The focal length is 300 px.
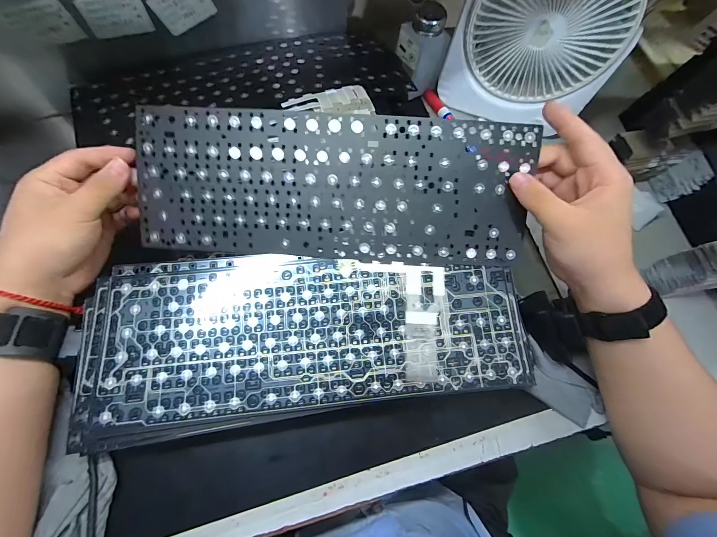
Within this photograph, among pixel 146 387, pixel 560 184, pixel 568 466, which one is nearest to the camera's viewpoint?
pixel 146 387

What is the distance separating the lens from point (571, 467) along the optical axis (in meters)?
1.05

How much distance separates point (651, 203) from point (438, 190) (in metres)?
0.34

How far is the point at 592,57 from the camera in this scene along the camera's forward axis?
13.70 inches

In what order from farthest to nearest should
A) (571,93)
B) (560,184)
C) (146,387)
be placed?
(571,93) → (560,184) → (146,387)

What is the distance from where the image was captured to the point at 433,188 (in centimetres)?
26.0

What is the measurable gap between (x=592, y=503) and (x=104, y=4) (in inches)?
64.41

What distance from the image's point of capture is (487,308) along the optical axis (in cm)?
26.9

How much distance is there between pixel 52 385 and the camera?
251mm

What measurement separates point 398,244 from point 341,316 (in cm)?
8.1

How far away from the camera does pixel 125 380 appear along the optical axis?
0.24m

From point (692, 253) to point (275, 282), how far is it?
0.45m

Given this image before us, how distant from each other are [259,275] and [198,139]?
128mm

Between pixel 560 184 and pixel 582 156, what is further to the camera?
pixel 560 184

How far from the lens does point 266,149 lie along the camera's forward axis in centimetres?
25.7

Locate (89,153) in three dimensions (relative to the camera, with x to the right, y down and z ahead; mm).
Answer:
(-225, -96, 252)

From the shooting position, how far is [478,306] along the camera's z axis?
0.27 metres

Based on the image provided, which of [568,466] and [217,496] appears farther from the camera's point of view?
[568,466]

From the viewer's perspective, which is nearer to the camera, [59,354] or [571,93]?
[59,354]

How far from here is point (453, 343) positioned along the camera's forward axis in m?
0.26

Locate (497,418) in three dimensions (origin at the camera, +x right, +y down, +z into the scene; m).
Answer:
(0.139, 0.150, 0.301)

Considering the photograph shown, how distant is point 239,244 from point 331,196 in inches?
3.69

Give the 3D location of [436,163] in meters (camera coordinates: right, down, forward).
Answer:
(0.066, -0.089, 0.256)
